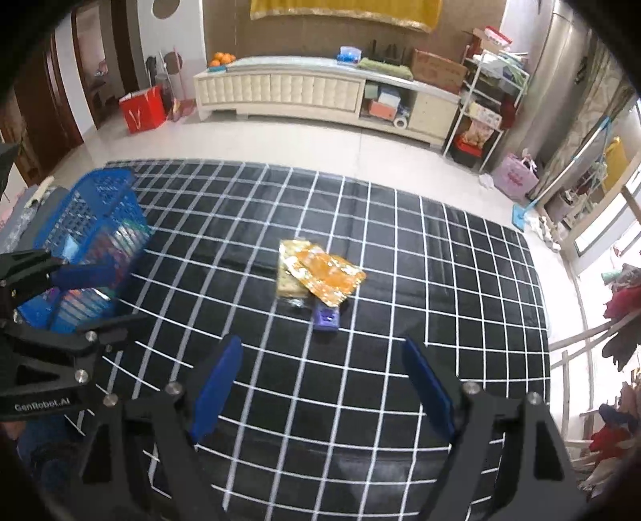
What's the depth to the spot at pixel (476, 407) in centimetres? A rough figure will do.
Answer:
6 centimetres
Figure out whether the spot at pixel (370, 183) or the spot at pixel (267, 96) is nearer the camera.
Answer:
the spot at pixel (370, 183)
Estimate depth: the spot at pixel (205, 314). [centimetres] A rough figure will do.
Answer:
29 centimetres
Camera-to-spot at pixel (467, 163) range in centimetres? A rough figure will do.
Answer:
130 centimetres
Please compare the spot at pixel (380, 318) and the spot at pixel (523, 229) and say which is nearer to the camera.
Answer:
the spot at pixel (380, 318)
